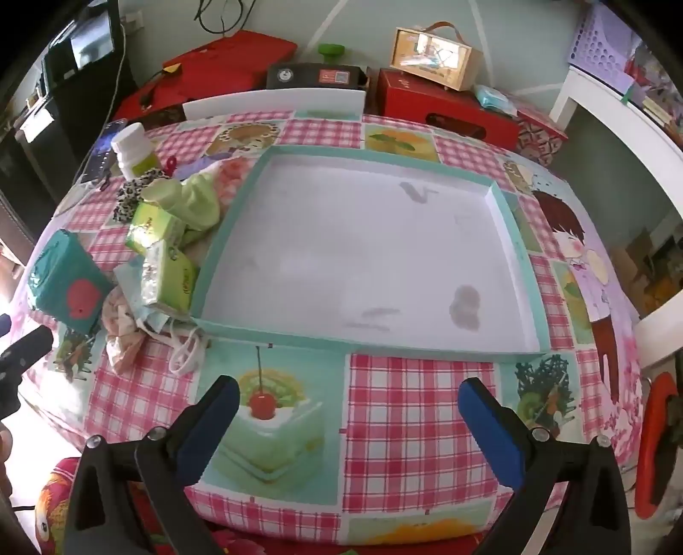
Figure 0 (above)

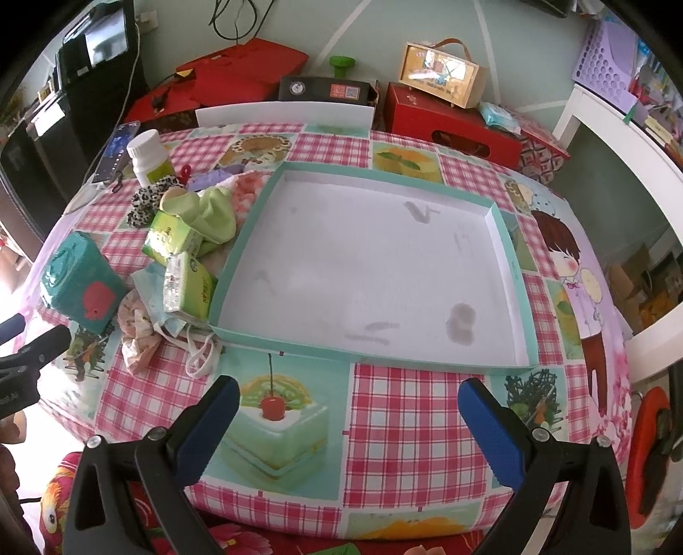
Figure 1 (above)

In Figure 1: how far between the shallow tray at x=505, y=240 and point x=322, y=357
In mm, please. 257 millimeters
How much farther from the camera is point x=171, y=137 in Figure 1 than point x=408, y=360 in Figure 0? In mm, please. 191 millimeters
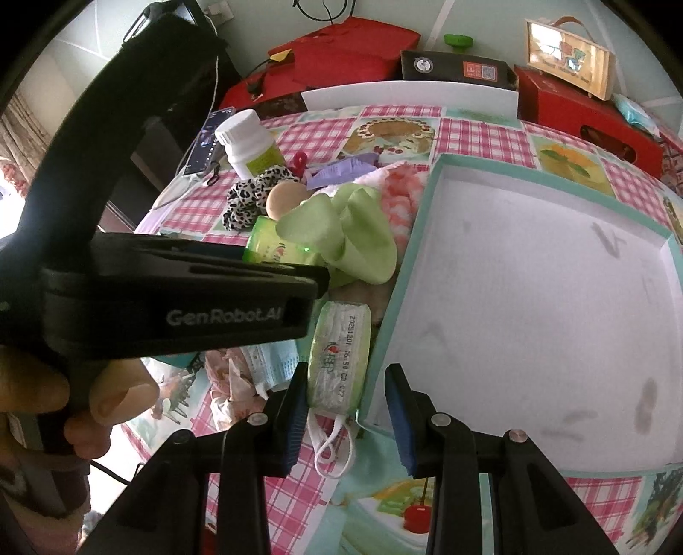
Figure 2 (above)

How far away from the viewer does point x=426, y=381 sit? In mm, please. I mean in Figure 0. 187 millimeters
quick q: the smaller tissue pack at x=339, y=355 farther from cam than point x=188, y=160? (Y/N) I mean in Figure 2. N
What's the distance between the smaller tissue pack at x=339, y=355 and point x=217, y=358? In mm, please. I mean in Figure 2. 113 millimeters
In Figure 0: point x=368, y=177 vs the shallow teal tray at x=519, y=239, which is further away point x=368, y=177
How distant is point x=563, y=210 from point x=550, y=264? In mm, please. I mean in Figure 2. 75 millimeters
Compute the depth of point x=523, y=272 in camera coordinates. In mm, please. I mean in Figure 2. 161 millimeters
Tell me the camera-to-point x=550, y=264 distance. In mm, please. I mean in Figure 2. 157 millimeters
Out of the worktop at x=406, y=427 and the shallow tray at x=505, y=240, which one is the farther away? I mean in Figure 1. the shallow tray
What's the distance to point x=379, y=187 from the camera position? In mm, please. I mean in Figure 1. 315 millimeters
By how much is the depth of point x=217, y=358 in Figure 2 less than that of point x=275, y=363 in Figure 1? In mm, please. 33 millimeters
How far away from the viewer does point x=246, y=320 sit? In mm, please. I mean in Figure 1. 219 millimeters
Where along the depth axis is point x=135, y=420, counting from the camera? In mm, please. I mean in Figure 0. 148 millimeters
